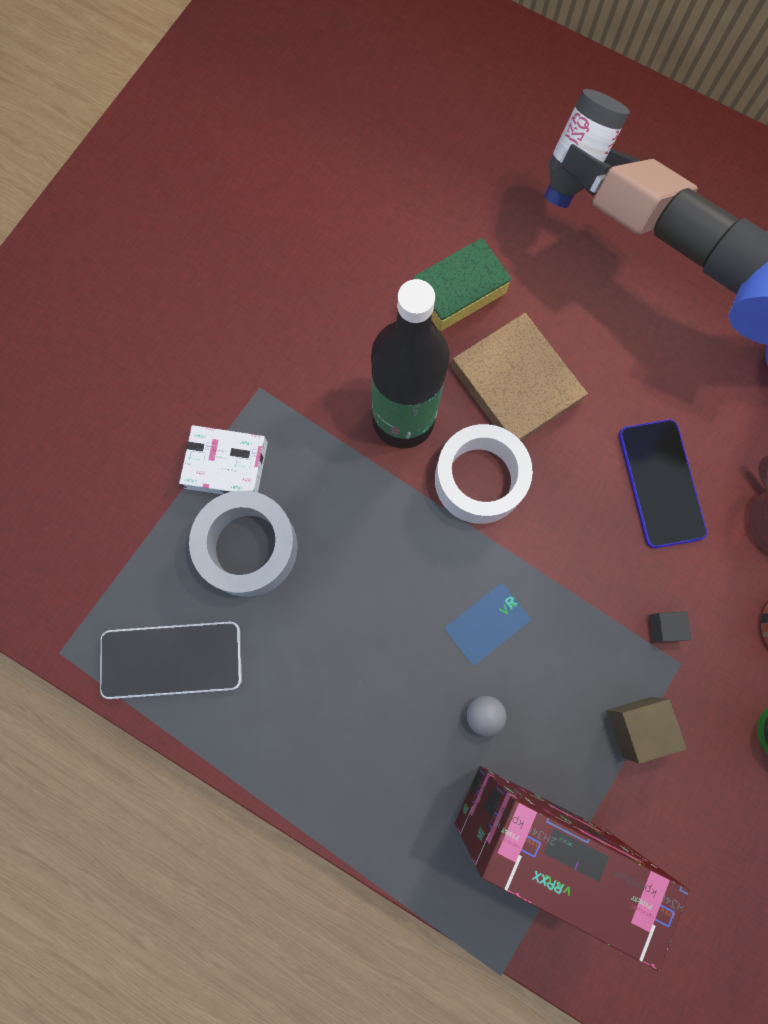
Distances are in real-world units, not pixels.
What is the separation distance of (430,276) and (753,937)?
81.7 cm

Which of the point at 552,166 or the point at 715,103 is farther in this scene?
the point at 715,103

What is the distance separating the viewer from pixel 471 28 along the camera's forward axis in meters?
1.006

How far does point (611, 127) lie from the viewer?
726mm

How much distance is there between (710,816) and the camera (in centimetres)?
79.9

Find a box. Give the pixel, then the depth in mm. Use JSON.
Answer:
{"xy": [518, 378], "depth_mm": 873}

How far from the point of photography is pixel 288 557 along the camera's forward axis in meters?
0.805

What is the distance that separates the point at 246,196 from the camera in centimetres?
95.0

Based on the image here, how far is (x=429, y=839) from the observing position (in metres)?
0.791

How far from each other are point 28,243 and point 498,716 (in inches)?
32.21

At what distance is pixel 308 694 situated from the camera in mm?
821

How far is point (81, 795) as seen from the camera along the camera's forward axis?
150.8 centimetres

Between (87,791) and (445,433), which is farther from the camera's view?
(87,791)

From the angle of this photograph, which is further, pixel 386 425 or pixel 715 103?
pixel 715 103

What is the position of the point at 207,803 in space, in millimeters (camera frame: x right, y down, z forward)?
(-364, 601, 1507)

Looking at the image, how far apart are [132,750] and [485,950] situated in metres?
0.987

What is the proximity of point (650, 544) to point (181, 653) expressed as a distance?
21.75 inches

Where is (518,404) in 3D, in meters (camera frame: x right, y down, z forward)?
(0.159, -0.127, 0.866)
